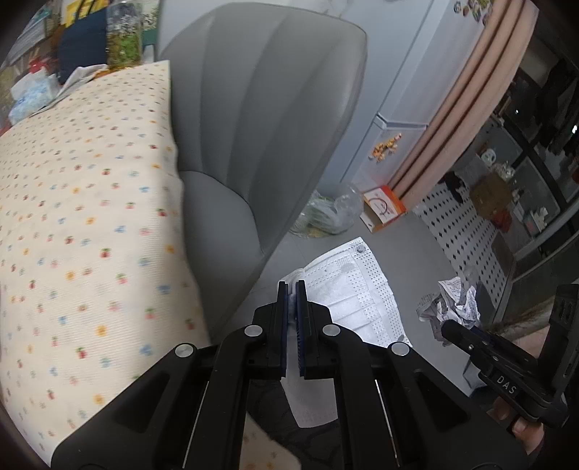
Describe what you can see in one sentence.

A black gripper is in a home interior beside a table with a spotted cloth and a grey chair, with a thin white item near its centre and a pinkish curtain in the background.

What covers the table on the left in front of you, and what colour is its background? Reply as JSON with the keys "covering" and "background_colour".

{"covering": "patterned tablecloth", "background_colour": "cream"}

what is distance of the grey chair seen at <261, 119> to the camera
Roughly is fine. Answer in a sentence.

The distance from the camera to the grey chair seen at <261, 119> is 0.40 m.

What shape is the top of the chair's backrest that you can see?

Wide with rounded corners

